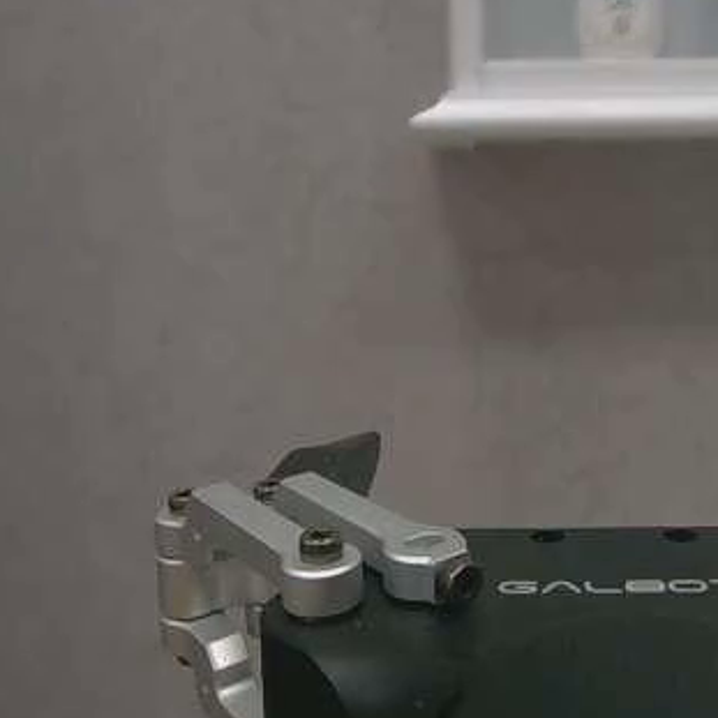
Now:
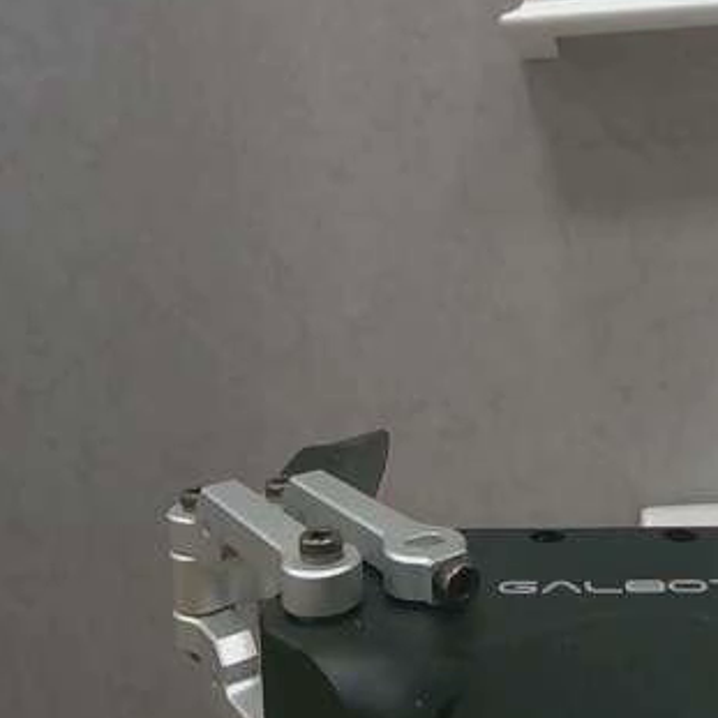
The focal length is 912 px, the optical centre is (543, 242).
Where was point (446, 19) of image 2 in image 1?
[342, 92]
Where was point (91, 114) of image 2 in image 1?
out of view
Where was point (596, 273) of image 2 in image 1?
[513, 409]
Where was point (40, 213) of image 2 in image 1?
out of view
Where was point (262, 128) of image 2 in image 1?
[99, 214]
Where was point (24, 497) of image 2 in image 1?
out of view
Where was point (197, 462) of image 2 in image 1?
out of view
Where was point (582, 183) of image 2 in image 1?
[501, 301]
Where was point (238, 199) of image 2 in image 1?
[65, 303]
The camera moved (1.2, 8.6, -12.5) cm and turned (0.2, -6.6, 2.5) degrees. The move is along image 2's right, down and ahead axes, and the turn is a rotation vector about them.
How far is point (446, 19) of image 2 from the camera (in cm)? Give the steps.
In image 1: (342, 92)
Lens distortion: small
Corrected for the turn = (342, 92) rotated by (-0.2, 6.6, -2.5) degrees = (444, 105)
Parallax in y = 105 - 19 = 86 px
Pixels from centre = 105 - 242 = -137 px
Depth = (focal length × move down - pixels from centre × move ahead) / parallax = (912 × 8.6 - (-137) × (-12.5)) / 86 = (7843.2 - 1712.5) / 86 = 6130.7 / 86 = 71.3 cm
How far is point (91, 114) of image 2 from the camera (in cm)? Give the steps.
In image 1: out of view, so can't triangulate
Estimated depth ≈ 72.9 cm
